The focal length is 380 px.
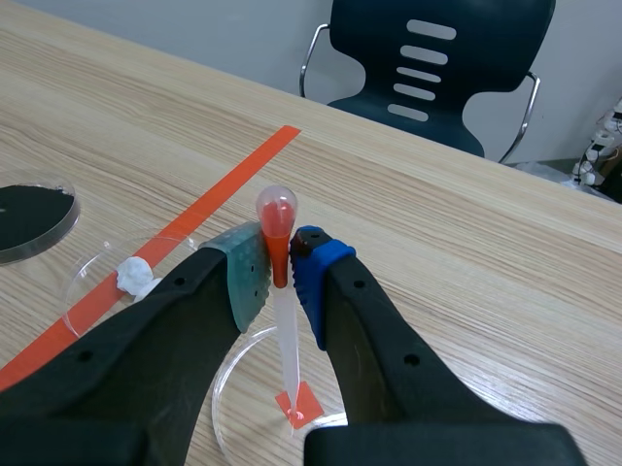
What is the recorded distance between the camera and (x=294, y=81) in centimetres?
105.9

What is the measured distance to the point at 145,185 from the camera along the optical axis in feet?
1.042

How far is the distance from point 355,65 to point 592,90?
3.045ft

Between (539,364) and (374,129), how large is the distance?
0.268 metres

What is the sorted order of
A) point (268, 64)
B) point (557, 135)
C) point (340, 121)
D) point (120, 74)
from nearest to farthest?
point (340, 121), point (120, 74), point (268, 64), point (557, 135)

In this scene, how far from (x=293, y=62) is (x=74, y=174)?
2.713ft

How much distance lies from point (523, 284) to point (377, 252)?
0.359 ft

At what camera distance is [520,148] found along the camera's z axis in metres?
1.489

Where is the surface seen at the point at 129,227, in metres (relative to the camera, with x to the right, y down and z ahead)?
(-0.141, -0.003, 0.285)

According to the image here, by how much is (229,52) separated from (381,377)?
3.593 ft

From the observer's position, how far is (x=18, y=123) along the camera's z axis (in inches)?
14.29

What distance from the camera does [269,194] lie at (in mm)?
94

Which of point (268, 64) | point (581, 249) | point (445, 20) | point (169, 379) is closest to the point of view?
point (169, 379)

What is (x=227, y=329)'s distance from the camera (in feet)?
0.318

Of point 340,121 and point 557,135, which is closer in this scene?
point 340,121

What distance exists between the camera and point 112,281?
0.251 metres

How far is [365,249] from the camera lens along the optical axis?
290 mm

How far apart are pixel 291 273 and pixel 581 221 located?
1.071ft

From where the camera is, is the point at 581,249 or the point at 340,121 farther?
the point at 340,121

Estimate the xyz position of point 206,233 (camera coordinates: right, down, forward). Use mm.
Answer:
(-83, 2, 287)

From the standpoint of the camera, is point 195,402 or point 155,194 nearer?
point 195,402

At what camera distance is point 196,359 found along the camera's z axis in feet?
0.268

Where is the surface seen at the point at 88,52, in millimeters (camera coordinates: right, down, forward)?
(-288, -226, 474)
